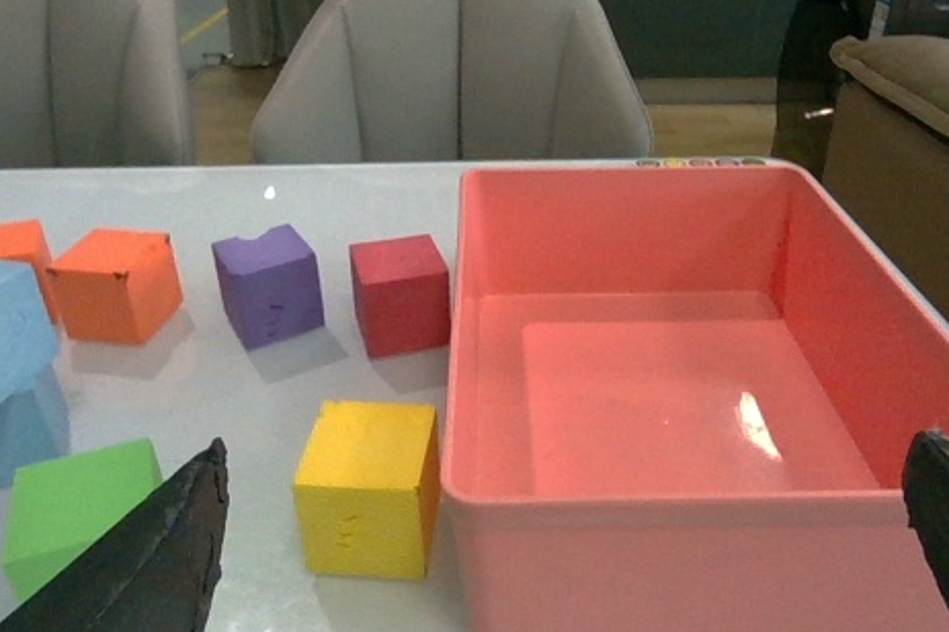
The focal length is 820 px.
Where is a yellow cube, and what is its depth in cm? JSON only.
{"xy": [365, 485], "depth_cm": 37.7}
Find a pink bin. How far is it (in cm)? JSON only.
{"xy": [712, 555], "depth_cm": 32.8}
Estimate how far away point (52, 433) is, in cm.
46.6
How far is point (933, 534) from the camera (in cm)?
9.4
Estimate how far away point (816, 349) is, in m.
0.540
